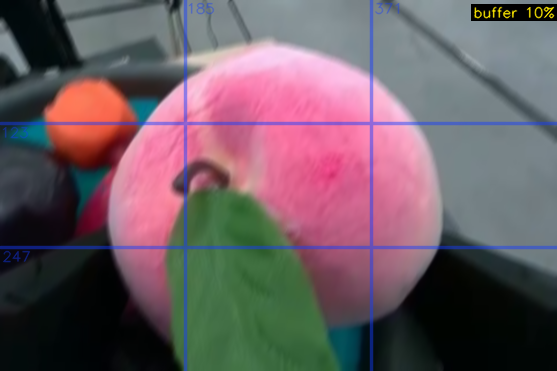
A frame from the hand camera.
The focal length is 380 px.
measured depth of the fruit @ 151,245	2.8 in
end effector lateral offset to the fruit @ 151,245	1.0 in left
